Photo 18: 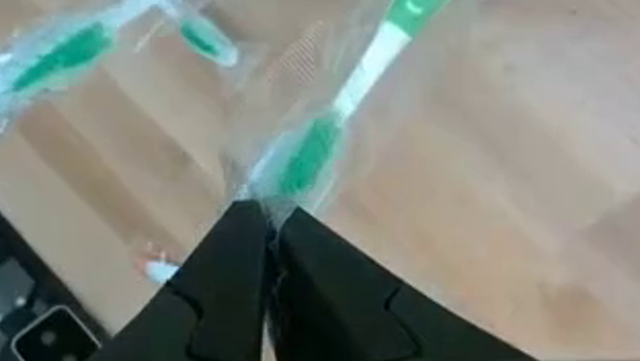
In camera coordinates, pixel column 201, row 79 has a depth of 304 millimeters.
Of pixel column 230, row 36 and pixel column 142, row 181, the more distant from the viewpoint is pixel column 142, row 181.
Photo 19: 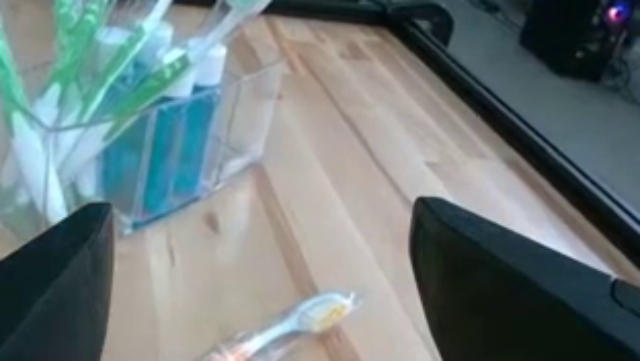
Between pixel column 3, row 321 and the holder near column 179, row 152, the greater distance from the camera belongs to the holder near column 179, row 152.
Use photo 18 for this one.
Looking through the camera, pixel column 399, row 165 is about 283 millimeters away.
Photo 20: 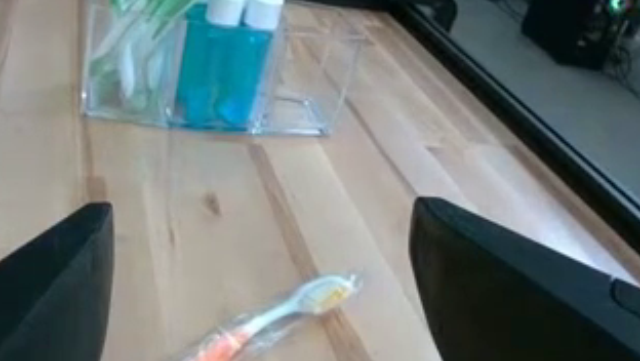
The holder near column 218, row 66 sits 428 millimeters from the camera.
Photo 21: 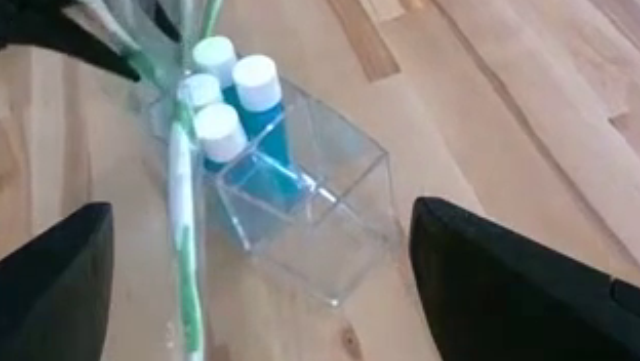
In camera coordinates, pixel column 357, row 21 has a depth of 484 millimeters.
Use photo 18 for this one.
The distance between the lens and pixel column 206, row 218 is 335 millimeters.
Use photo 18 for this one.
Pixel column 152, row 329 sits 66 millimeters from the camera.
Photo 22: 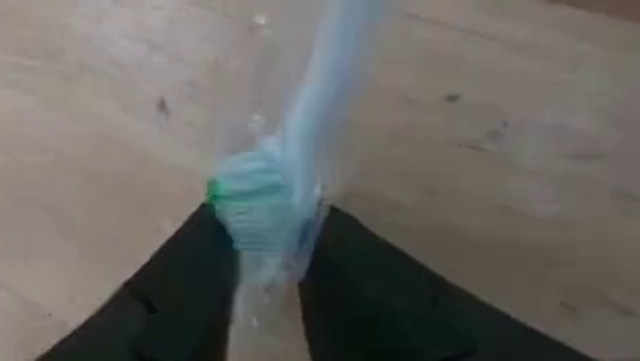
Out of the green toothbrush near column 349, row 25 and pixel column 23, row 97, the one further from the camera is pixel column 23, row 97.
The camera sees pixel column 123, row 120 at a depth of 125 millimeters.
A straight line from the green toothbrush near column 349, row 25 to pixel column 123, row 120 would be 49 millimeters long.
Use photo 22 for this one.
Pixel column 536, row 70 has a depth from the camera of 94 millimeters.
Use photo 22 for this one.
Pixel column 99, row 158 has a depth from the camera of 129 millimeters.
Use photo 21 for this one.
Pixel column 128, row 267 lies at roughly 390 millimeters from the camera.
